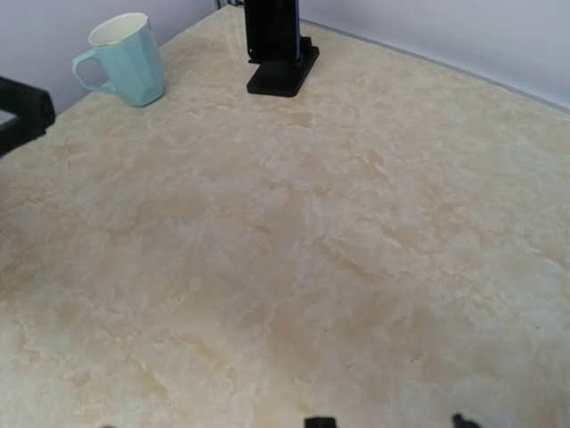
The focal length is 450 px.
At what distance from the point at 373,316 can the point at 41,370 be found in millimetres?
303

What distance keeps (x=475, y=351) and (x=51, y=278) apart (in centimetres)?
41.1

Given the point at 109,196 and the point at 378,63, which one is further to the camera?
the point at 378,63

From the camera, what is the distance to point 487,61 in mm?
559

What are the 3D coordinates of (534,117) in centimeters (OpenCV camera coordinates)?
(30.1, -11.5, 49.1)

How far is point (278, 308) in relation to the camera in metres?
0.388

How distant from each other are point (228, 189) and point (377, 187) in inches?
6.18

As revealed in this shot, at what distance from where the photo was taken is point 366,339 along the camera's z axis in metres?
0.358

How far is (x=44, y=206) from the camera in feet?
1.691

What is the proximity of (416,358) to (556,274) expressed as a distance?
153 mm

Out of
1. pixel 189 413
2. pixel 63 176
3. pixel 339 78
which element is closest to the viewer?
pixel 189 413

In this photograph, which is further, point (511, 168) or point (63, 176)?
point (63, 176)

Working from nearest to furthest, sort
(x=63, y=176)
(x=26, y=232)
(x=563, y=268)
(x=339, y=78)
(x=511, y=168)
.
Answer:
(x=563, y=268), (x=511, y=168), (x=26, y=232), (x=63, y=176), (x=339, y=78)

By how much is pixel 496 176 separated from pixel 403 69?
0.707 feet

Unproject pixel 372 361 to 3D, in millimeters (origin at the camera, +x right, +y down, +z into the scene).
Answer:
(73, 116, 345)

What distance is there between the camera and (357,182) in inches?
18.36

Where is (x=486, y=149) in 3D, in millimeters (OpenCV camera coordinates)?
(225, -71, 469)

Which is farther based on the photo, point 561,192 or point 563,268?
point 561,192

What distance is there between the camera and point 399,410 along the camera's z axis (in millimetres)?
317

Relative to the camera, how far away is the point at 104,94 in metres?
0.651

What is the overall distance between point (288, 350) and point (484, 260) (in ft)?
0.627

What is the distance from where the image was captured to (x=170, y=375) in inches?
14.19

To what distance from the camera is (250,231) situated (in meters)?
0.446
